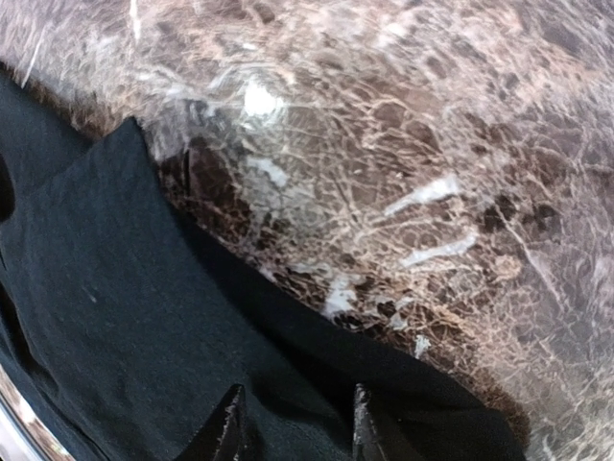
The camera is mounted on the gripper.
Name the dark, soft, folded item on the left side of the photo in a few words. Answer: A piece of dark fabric
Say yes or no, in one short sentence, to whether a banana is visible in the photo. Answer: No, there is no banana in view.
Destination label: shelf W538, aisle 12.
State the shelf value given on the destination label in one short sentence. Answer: The shelf on the label is W538.
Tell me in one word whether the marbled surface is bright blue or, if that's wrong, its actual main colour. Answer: Brown
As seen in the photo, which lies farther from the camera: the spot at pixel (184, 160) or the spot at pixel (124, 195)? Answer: The spot at pixel (184, 160).
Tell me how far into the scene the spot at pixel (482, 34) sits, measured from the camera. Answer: About 0.075 m.
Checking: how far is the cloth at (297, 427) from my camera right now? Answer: About 0.099 m.
